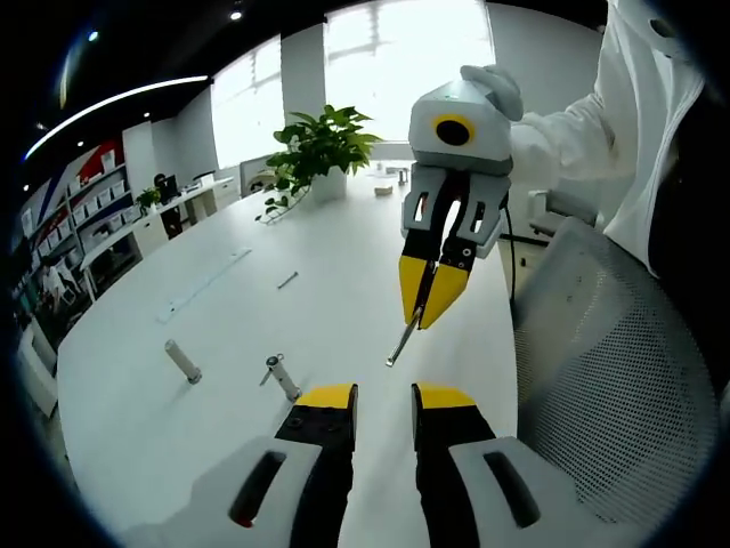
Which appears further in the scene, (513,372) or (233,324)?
(233,324)

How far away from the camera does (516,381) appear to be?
223 mm

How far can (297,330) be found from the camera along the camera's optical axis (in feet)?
1.02

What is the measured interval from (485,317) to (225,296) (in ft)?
1.46

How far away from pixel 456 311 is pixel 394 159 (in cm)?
229.4

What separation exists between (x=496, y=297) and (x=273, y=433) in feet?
1.16

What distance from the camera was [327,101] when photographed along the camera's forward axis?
2098 millimetres

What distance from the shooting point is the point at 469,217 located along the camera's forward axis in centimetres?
16.3

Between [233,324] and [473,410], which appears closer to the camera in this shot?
[473,410]

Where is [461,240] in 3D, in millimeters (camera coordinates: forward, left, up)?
(161, -56, 27)

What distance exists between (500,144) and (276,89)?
3.47 metres

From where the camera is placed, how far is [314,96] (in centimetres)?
207.5

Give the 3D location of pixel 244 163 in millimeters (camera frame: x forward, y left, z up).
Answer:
(1674, 1178, 989)

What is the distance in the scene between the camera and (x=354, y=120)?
0.70 m

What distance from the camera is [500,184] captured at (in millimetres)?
160

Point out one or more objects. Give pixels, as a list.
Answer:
- grey mesh chair [616,378]

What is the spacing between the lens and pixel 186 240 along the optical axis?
688 mm

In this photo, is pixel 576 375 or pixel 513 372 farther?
pixel 513 372
